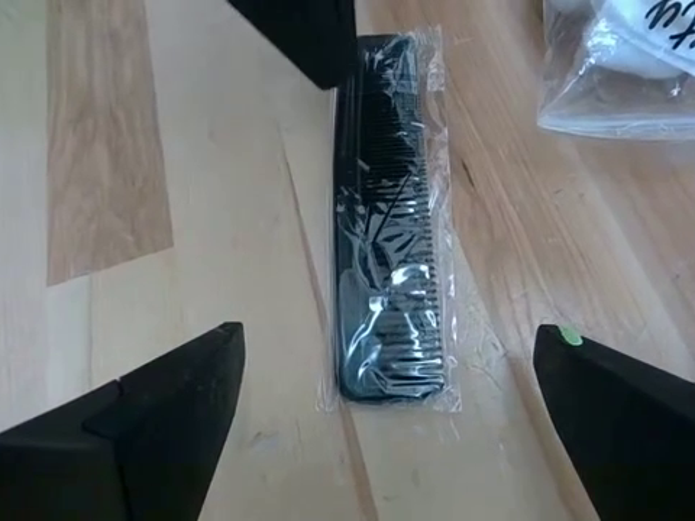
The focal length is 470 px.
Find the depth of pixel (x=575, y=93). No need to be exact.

6 inches

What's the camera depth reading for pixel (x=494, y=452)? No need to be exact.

5 inches

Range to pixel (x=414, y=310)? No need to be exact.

5 inches

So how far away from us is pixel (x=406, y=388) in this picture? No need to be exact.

5 inches

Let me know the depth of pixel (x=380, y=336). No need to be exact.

5 inches

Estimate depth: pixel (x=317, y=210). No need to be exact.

6 inches

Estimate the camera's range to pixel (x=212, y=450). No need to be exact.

4 inches

